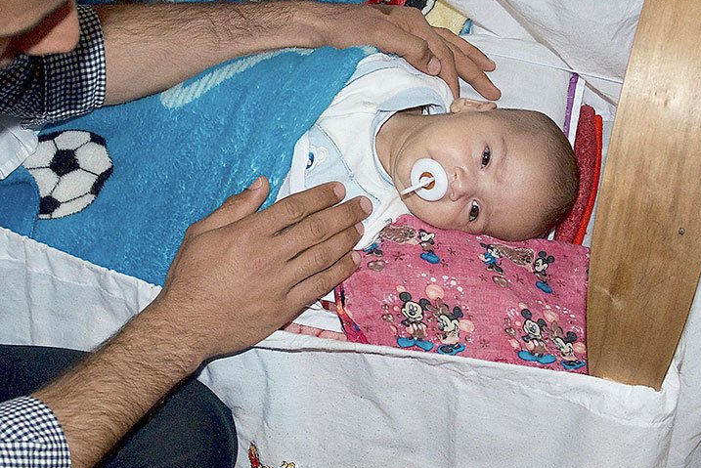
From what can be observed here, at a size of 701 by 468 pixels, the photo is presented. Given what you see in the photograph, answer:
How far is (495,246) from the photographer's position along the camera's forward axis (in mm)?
1219

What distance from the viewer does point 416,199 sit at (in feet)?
4.07

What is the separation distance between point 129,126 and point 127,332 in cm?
34

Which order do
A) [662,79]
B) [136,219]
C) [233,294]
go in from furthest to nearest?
1. [136,219]
2. [233,294]
3. [662,79]

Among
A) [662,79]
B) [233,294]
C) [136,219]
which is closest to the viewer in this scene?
[662,79]

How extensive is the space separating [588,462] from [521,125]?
1.36 ft

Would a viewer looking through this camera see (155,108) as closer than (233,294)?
No

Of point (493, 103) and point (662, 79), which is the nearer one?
point (662, 79)

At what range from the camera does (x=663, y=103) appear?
0.84 meters

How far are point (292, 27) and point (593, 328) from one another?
1.83 ft

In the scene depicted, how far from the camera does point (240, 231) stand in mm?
1064

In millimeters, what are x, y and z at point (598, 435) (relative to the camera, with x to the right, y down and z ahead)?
(227, 185, 1007)

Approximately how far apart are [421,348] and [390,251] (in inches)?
4.5

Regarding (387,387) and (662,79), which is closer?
(662,79)

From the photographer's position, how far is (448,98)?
1308mm

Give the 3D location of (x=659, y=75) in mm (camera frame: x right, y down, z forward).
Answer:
(236, -122, 840)

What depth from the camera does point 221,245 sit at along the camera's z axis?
106cm

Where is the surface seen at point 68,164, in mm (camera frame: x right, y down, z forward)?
(-342, -84, 1276)

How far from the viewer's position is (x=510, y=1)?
1258 millimetres

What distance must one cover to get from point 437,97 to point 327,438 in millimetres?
427

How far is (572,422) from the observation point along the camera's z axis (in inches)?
40.5

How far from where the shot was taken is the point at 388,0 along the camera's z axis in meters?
1.29

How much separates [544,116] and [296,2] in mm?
329
